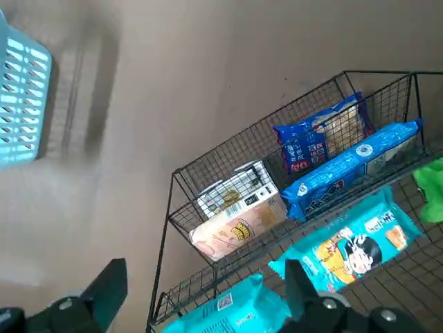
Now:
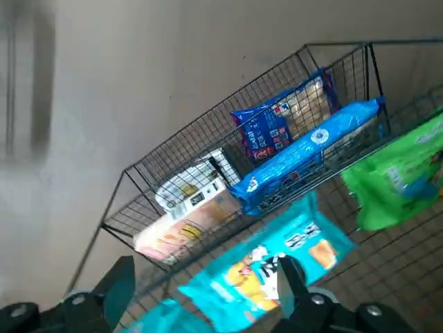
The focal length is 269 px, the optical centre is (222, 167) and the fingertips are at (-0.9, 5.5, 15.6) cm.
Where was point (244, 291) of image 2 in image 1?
[328, 265]
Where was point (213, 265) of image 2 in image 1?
[300, 243]
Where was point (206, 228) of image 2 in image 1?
[254, 229]
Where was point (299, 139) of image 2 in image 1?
[343, 153]
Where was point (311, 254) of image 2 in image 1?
[387, 236]
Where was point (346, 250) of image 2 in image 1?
[413, 236]
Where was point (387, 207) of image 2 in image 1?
out of view
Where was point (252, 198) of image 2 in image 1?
[301, 202]
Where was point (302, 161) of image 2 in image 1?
[348, 171]
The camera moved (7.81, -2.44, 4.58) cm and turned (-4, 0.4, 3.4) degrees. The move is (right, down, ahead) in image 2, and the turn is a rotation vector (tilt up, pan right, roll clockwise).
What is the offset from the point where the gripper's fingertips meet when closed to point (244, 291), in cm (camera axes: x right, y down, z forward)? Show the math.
In image 1: (328, 265)
Lens distortion: small
With the camera's turn undone = (328, 265) rotated by (4, -0.4, -3.4) degrees = (329, 238)
Parallax in x = 329 - 244 = 85 px
Pixels from centre = 329 - 222 = 107 px
Depth = (focal length × move right - pixels from centre × move ahead) / parallax = (269 × 7.81 - 107 × 4.58) / 85 = (2100.89 - 490.06) / 85 = 1610.83 / 85 = 19.0 cm
Right of the camera = (x - centre x) × depth / focal length = (244 - 222) × 19.0 / 269 = 1.6 cm
Down from the camera = (y - centre y) × depth / focal length = (291 - 167) × 19.0 / 269 = 8.8 cm
Offset = (right, down, depth) - fingertips = (1.6, 8.8, 19.0) - (-0.9, 5.5, 15.6) = (2.5, 3.3, 3.4) cm
Between the fingers? no
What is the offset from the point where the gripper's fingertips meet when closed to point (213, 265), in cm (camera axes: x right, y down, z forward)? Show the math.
In image 1: (300, 243)
Lens distortion: small
With the camera's turn undone = (300, 243) rotated by (4, -0.4, -3.4) degrees = (300, 218)
Parallax in x = 300 - 213 = 87 px
Pixels from centre = 300 - 222 = 78 px
Depth = (focal length × move right - pixels from centre × move ahead) / parallax = (269 × 7.81 - 78 × 4.58) / 87 = (2100.89 - 357.24) / 87 = 1743.65 / 87 = 20.0 cm
Right of the camera = (x - centre x) × depth / focal length = (213 - 222) × 20.0 / 269 = -0.7 cm
Down from the camera = (y - centre y) × depth / focal length = (265 - 167) × 20.0 / 269 = 7.3 cm
Offset = (right, down, depth) - fingertips = (-0.7, 7.3, 20.0) - (-0.9, 5.5, 15.6) = (0.2, 1.8, 4.4) cm
Between the fingers? no
